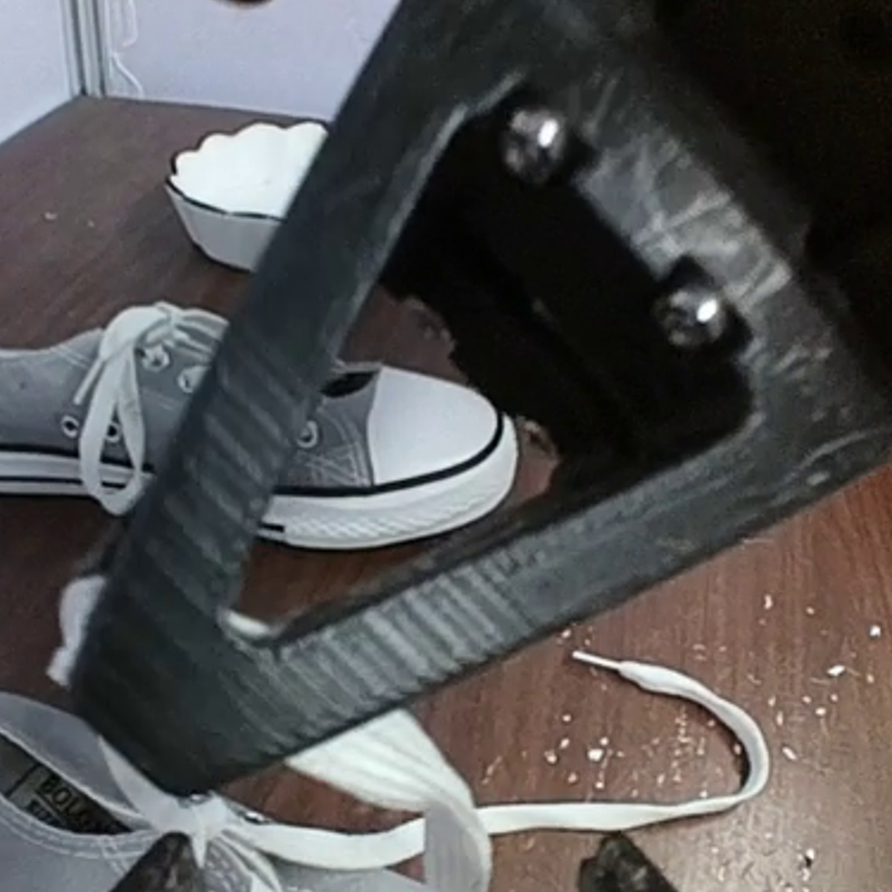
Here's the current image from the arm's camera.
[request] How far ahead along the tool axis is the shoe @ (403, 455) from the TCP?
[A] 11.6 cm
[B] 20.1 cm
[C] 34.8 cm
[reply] B
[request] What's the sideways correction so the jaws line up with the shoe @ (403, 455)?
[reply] right 0.4 cm
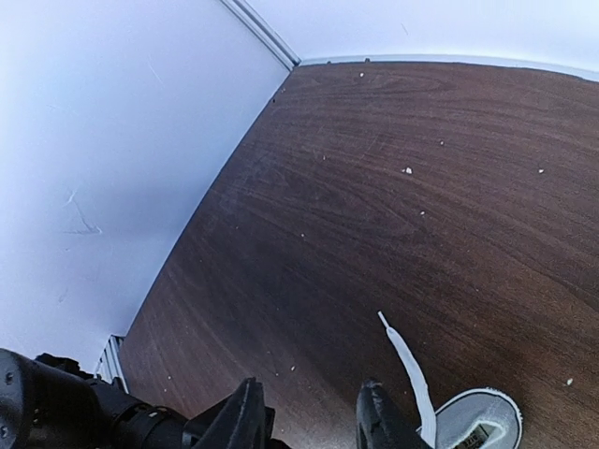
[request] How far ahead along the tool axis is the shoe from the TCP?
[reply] 1.4 cm
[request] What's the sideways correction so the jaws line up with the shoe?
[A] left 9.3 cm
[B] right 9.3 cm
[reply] B
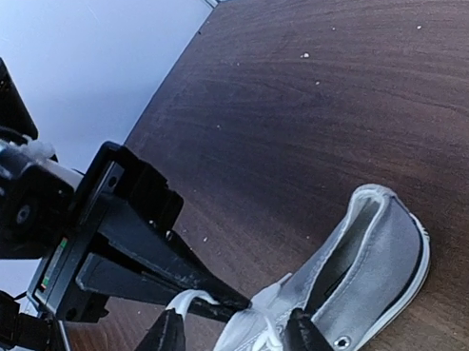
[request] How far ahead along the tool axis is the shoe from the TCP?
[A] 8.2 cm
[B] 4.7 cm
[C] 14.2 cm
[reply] B
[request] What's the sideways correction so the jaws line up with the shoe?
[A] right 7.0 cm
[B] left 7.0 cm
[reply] A
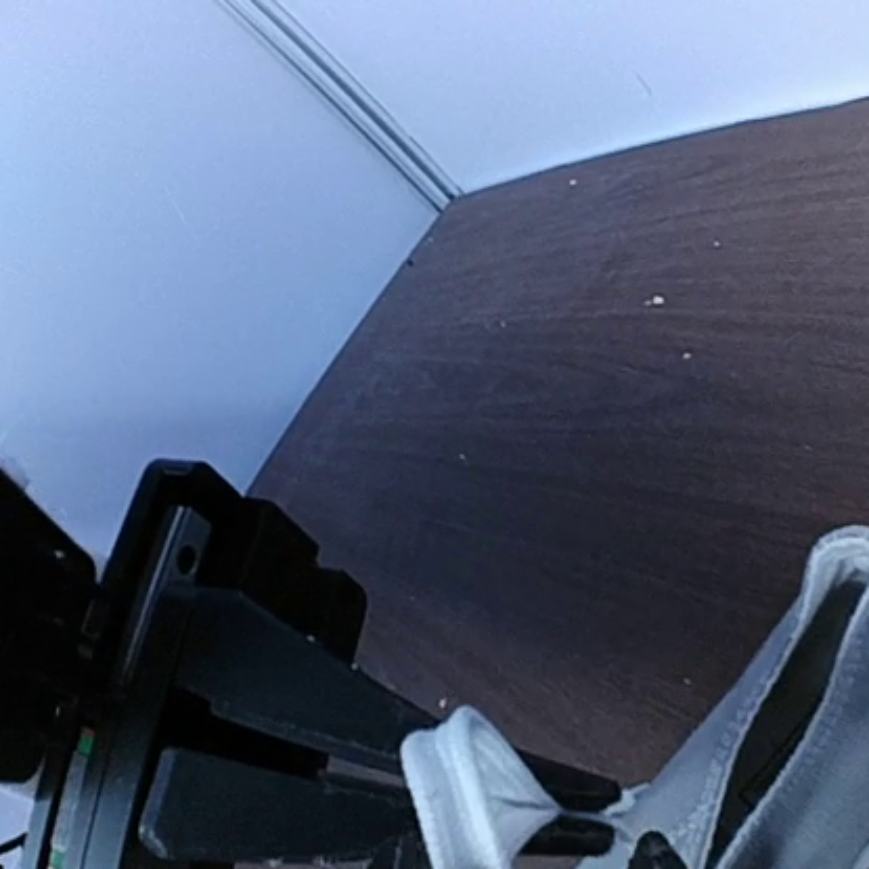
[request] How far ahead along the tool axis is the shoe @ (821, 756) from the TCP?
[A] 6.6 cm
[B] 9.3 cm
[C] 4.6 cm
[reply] C
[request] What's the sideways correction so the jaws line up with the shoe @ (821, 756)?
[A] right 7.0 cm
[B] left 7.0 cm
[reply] A
